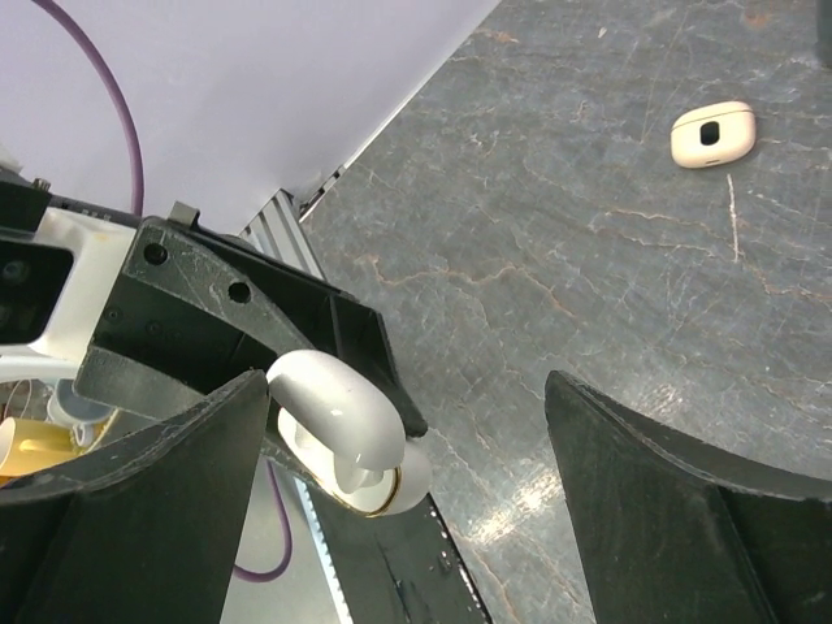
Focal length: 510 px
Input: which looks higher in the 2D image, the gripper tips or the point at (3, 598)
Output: the gripper tips
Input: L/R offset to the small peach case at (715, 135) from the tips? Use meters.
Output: right 0.218 m
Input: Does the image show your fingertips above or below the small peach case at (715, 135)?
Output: below
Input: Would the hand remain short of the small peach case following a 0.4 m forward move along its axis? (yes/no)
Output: no
